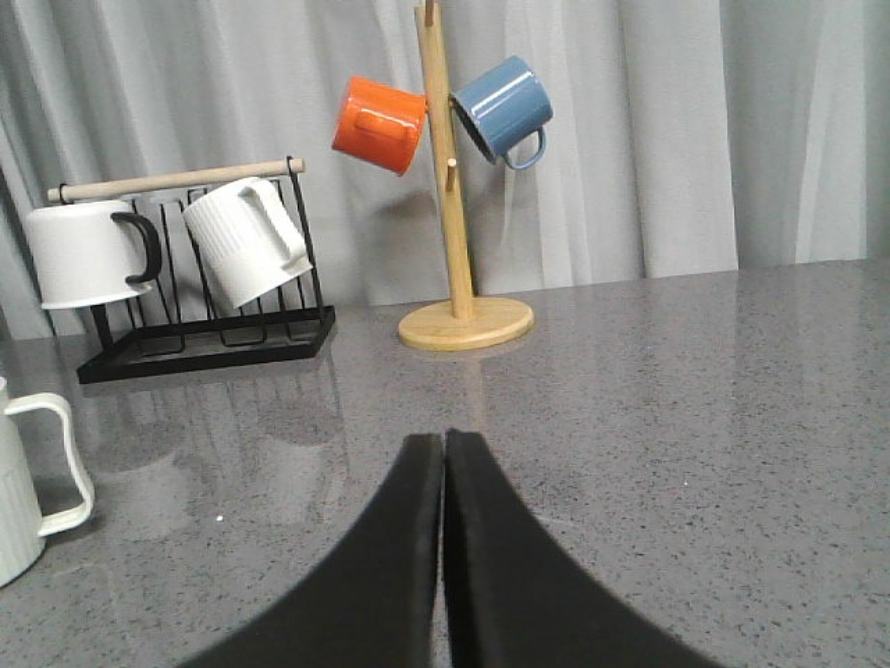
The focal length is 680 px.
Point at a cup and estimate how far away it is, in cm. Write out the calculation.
Position in the image: (502, 107)
Edge pixels: (474, 140), (546, 95)
Apparent span = √((546 - 474)² + (140 - 95)²) = 85 px
Actual span ≈ 7.3 cm
Depth = focal length × actual span / apparent span = 680 × 7.3 / 85 = 58.4 cm
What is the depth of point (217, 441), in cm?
49.0
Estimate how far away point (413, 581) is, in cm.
7.1
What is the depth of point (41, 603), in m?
0.334
